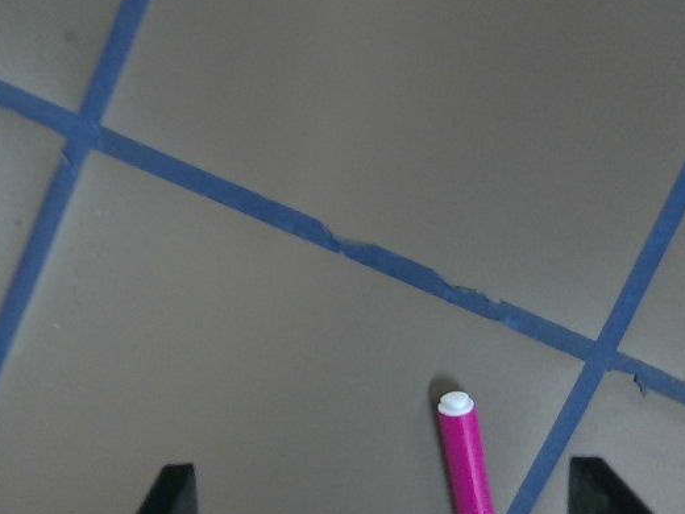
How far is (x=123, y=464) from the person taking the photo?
27.2 cm

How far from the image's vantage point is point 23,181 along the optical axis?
25.1 cm

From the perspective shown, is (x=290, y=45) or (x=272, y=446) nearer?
(x=290, y=45)

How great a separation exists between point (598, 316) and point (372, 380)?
0.10 metres

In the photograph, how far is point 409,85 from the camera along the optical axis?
25.2 cm

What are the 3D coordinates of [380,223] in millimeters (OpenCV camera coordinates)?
(16, -14, 260)

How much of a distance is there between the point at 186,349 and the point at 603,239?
0.612 feet

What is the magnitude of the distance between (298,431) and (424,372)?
0.204ft

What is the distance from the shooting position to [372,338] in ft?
0.88

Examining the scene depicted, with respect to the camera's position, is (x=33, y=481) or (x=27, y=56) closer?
(x=27, y=56)

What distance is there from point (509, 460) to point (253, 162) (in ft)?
0.57

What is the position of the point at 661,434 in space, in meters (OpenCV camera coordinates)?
(0.145, 0.081, 0.280)

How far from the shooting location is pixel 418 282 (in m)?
0.27

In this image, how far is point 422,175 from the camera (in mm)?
258

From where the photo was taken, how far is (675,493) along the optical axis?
285mm

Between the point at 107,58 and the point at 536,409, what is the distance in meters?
0.24

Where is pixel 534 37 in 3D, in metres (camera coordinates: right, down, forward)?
(0.078, -0.090, 0.251)

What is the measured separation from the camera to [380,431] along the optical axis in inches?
10.80

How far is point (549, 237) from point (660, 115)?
0.07 m

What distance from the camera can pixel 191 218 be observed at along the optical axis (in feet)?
0.84

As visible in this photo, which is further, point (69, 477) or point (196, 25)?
point (69, 477)
